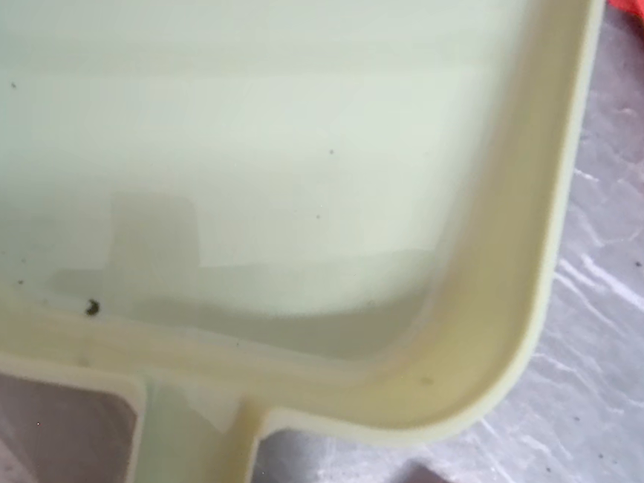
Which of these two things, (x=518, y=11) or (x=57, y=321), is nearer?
(x=57, y=321)

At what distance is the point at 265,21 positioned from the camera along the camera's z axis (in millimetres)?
110

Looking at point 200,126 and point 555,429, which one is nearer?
point 200,126

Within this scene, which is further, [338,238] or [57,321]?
[338,238]

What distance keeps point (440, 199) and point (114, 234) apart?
7.2 centimetres

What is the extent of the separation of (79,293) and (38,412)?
0.026m

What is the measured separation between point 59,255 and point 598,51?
0.131m

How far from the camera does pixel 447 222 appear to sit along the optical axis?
11.9 cm

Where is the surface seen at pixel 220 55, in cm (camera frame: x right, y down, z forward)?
(-2.2, -3.6, 10.7)

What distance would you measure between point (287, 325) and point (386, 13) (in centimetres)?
6.6

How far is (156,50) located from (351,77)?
1.64 inches

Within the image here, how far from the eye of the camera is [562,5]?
0.407 ft

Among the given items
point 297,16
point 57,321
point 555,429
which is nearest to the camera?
point 57,321

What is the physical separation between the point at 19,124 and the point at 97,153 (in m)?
0.016

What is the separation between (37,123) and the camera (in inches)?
3.68

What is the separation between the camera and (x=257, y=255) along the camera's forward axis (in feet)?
0.350

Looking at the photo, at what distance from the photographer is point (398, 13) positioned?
4.64 inches

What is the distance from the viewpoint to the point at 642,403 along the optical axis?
0.461 ft

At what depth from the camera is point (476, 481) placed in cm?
12.6

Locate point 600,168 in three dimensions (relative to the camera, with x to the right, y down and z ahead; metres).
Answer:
(0.064, -0.015, 0.137)

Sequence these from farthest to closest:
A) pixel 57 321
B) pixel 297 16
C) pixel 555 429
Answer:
pixel 555 429 > pixel 297 16 > pixel 57 321

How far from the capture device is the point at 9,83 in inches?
3.62

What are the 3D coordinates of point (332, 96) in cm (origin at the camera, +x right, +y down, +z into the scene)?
(0.1, -2.8, 11.3)
